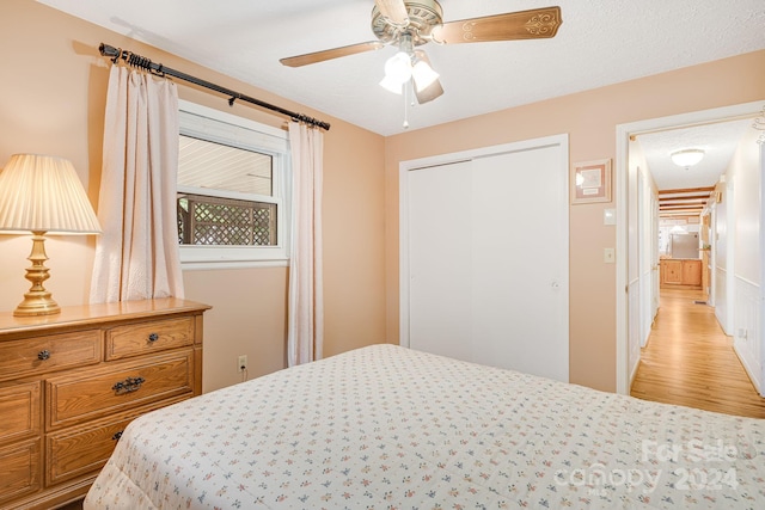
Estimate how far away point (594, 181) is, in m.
2.689
